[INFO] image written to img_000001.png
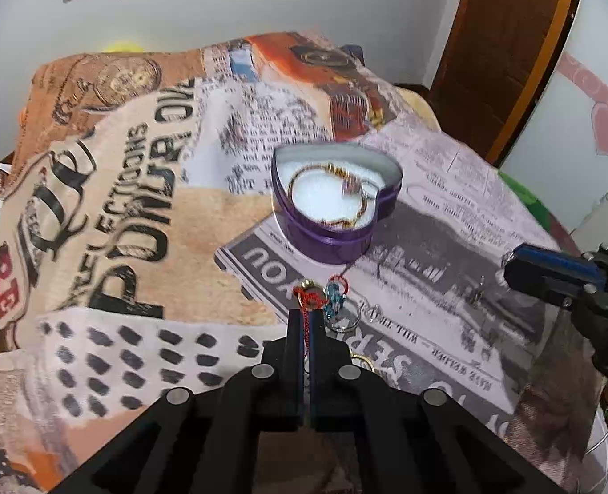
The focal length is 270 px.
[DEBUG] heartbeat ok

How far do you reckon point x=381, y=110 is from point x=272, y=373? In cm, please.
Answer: 36.8 centimetres.
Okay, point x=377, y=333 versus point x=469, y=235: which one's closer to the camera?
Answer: Point x=377, y=333.
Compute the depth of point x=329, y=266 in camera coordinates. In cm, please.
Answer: 18.0 centimetres.
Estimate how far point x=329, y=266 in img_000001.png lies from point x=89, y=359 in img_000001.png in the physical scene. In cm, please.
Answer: 15.2 centimetres.
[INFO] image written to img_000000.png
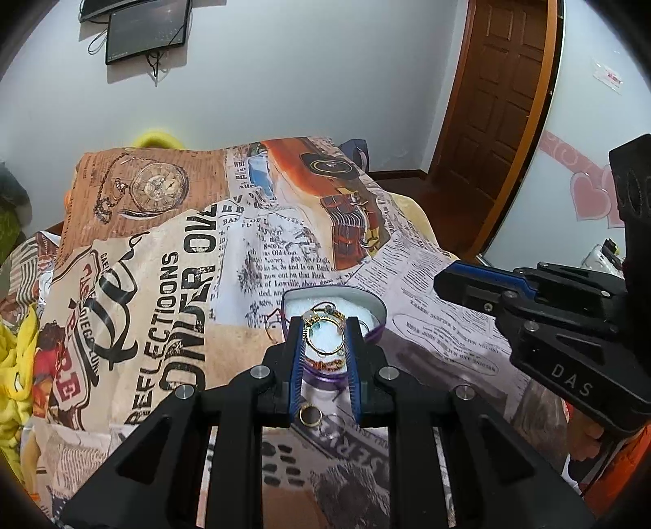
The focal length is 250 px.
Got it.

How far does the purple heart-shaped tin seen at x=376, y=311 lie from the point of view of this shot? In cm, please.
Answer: 23.7 centimetres.
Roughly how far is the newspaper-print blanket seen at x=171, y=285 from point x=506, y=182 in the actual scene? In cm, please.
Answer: 124.7 centimetres.
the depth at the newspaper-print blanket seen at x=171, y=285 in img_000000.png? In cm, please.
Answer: 24.0 centimetres.
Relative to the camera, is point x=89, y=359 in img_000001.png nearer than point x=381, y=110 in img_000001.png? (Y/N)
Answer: Y.
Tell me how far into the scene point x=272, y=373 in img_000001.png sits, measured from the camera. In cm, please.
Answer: 7.7 centimetres.
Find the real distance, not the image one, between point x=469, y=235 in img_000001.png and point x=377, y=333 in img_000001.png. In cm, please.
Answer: 12.2 centimetres.
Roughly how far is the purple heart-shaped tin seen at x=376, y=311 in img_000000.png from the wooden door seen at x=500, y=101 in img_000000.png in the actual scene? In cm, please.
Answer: 190.7 centimetres.
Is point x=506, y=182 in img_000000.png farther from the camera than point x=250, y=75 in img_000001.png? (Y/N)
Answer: Y.
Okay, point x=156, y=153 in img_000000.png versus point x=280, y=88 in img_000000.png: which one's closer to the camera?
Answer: Point x=156, y=153 in img_000000.png.
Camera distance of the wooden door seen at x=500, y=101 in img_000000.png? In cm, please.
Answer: 116.4 centimetres.
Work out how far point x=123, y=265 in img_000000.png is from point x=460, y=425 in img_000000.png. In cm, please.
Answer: 32.9 centimetres.
